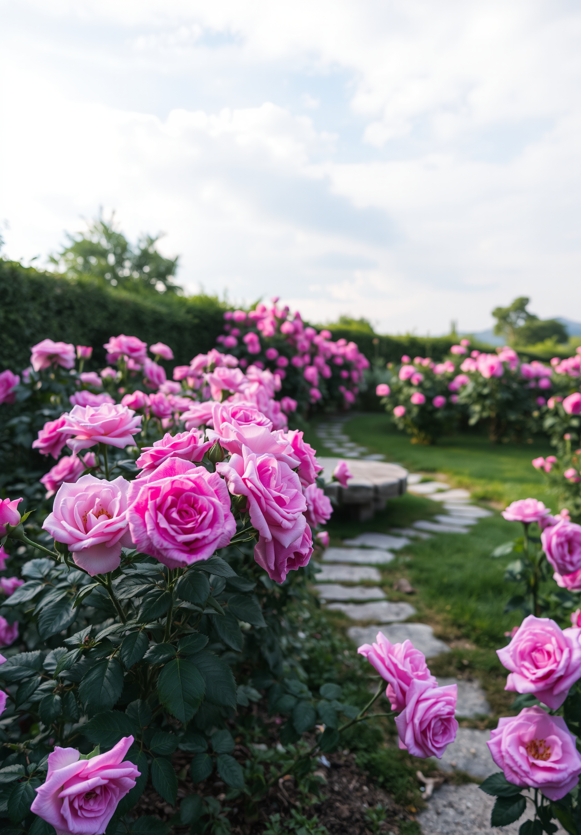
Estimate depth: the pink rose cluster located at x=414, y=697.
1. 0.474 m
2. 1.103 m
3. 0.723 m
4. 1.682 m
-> 3
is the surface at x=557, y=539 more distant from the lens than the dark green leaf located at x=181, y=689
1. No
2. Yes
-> 2
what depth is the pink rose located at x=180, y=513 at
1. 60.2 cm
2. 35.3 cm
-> 1
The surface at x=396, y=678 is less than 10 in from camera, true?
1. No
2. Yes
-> 1
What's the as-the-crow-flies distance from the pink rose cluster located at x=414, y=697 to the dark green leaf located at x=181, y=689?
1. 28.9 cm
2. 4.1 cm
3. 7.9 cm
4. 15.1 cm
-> 1
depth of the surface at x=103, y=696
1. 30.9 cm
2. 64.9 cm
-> 2
